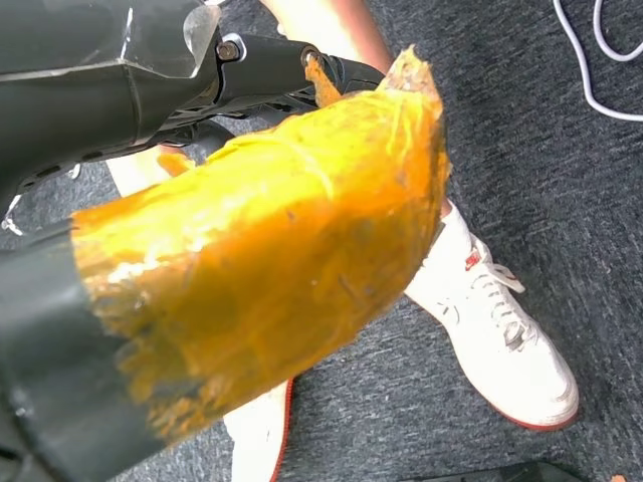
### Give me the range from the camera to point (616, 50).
The camera is 54.8 cm from point (616, 50).

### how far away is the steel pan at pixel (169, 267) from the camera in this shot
I don't see any steel pan in this image.

